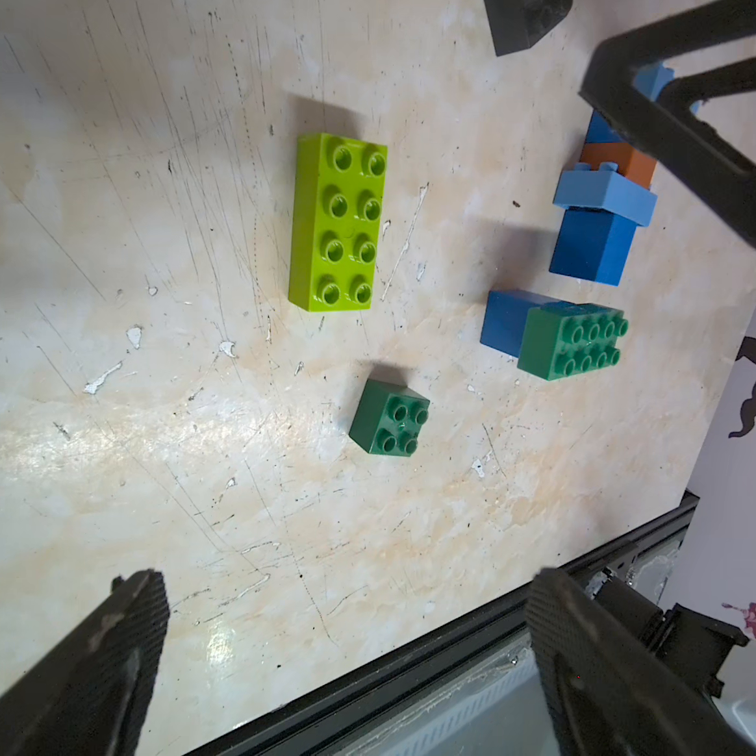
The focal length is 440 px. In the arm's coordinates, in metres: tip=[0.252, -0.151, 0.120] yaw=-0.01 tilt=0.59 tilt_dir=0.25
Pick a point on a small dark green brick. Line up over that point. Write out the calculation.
Small dark green brick: pixel (388, 419)
Where the gripper would land: (199, 405)
Error right in the image ~ 0.087 m
Error up in the image ~ -0.023 m
Image right, in the arm's axes = (cos(yaw), sin(yaw)) = (cos(-0.01), sin(-0.01)) = (1.000, -0.010)
Image up, in the arm's axes = (-sin(yaw), cos(yaw)) = (0.010, 1.000)
Move = error right * image right + error up * image up = 0.087 * (1.000, -0.010) + (-0.023) * (0.010, 1.000) = (0.087, -0.024) m
New position = tip + move = (0.252, -0.151) + (0.087, -0.024) = (0.339, -0.175) m
Distance to move = sqrt(0.087**2 + (-0.024)**2) = 0.090 m
Lined up before moving (within 0.02 m)? 0.090 >= 0.02, so no
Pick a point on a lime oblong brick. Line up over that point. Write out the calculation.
Lime oblong brick: pixel (338, 223)
Where the gripper would land: (199, 405)
Error right in the image ~ 0.056 m
Error up in the image ~ 0.068 m
Image right, in the arm's axes = (cos(yaw), sin(yaw)) = (cos(-0.01), sin(-0.01)) = (1.000, -0.010)
Image up, in the arm's axes = (-sin(yaw), cos(yaw)) = (0.010, 1.000)
Move = error right * image right + error up * image up = 0.056 * (1.000, -0.010) + 0.068 * (0.010, 1.000) = (0.057, 0.067) m
New position = tip + move = (0.252, -0.151) + (0.057, 0.067) = (0.309, -0.084) m
Distance to move = sqrt(0.057**2 + 0.067**2) = 0.088 m
Lined up before moving (within 0.02 m)? 0.088 >= 0.02, so no
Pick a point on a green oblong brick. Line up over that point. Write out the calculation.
Green oblong brick: pixel (569, 341)
Where the gripper would land: (199, 405)
Error right in the image ~ 0.164 m
Error up in the image ~ 0.014 m
Image right, in the arm's axes = (cos(yaw), sin(yaw)) = (cos(-0.01), sin(-0.01)) = (1.000, -0.010)
Image up, in the arm's axes = (-sin(yaw), cos(yaw)) = (0.010, 1.000)
Move = error right * image right + error up * image up = 0.164 * (1.000, -0.010) + 0.014 * (0.010, 1.000) = (0.164, 0.012) m
New position = tip + move = (0.252, -0.151) + (0.164, 0.012) = (0.416, -0.139) m
Distance to move = sqrt(0.164**2 + 0.012**2) = 0.164 m
Lined up before moving (within 0.02 m)? 0.164 >= 0.02, so no
